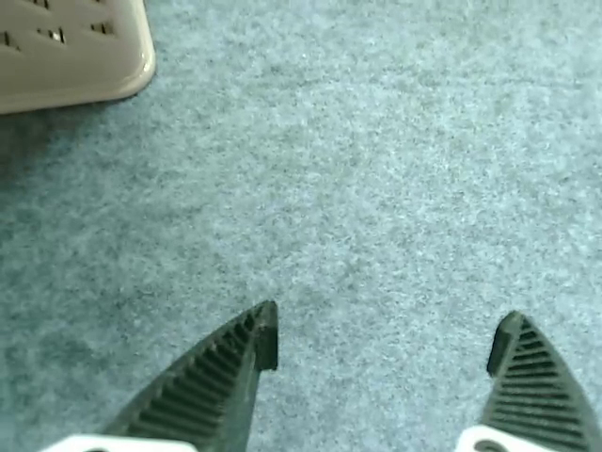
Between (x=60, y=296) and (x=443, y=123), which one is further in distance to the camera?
(x=443, y=123)

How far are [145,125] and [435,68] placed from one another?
0.433 feet

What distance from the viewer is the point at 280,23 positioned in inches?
7.77

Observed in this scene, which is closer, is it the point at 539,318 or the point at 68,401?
the point at 68,401

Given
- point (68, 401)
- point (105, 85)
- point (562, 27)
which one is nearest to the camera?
point (68, 401)

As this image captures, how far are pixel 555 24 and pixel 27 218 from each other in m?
0.26

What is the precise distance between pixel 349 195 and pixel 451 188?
46mm

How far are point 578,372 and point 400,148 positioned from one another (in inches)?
4.65

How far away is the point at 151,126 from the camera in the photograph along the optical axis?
0.569ft

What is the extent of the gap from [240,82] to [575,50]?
0.17 m

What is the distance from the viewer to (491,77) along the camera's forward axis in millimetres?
203

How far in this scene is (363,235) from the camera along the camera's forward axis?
0.17 m

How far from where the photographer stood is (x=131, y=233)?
160mm

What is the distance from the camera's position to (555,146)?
199 mm

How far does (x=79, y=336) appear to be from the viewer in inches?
5.75

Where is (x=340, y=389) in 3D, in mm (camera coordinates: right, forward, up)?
(10, 155, -60)

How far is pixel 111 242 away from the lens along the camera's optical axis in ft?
0.52

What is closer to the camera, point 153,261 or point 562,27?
point 153,261

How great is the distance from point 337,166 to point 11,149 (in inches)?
4.95

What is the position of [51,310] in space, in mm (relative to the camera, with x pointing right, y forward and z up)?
(-90, 145, -29)

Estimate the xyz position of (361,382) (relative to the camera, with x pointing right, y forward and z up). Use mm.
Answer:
(18, 156, -58)

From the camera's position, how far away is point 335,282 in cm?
16.5

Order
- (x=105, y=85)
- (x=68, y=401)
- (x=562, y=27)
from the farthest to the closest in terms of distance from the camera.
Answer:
(x=562, y=27) > (x=105, y=85) > (x=68, y=401)
